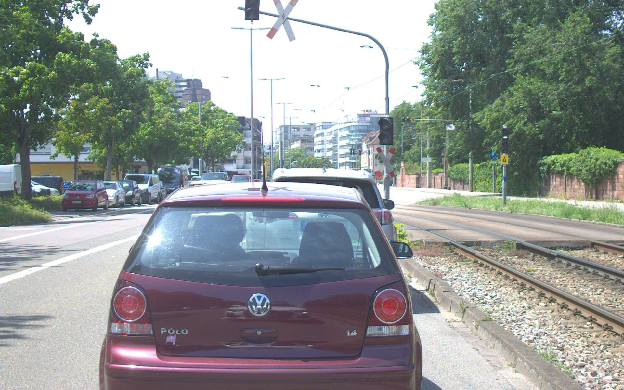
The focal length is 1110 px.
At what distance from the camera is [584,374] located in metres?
8.71

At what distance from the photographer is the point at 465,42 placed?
72742mm

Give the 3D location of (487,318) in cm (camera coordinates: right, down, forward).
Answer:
(181, 130, 1137)

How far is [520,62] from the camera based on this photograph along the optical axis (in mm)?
69662

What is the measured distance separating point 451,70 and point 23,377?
2711 inches

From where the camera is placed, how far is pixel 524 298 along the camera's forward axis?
14313mm

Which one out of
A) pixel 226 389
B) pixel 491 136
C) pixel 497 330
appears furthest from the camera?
pixel 491 136

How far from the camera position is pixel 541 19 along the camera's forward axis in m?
70.8

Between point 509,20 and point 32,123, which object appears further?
point 509,20

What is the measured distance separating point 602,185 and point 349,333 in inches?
2051

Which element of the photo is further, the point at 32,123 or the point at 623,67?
the point at 623,67

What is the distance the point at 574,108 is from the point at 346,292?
6985 centimetres

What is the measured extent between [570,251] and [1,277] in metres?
12.2

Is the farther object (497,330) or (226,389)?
(497,330)

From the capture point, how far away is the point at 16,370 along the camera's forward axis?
28.5ft

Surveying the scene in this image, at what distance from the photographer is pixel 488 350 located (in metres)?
10.2

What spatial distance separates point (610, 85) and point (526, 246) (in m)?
45.1

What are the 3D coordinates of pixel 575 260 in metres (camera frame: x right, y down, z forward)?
(4.75, 1.23, 19.95)

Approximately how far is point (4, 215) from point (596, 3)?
1694 inches

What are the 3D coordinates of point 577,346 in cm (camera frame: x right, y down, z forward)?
(244, 141, 1018)

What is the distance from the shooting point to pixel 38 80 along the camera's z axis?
48.5 m

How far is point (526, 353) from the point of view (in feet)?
30.2

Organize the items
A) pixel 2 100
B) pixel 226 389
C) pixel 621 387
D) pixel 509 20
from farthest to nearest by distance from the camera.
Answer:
1. pixel 509 20
2. pixel 2 100
3. pixel 621 387
4. pixel 226 389
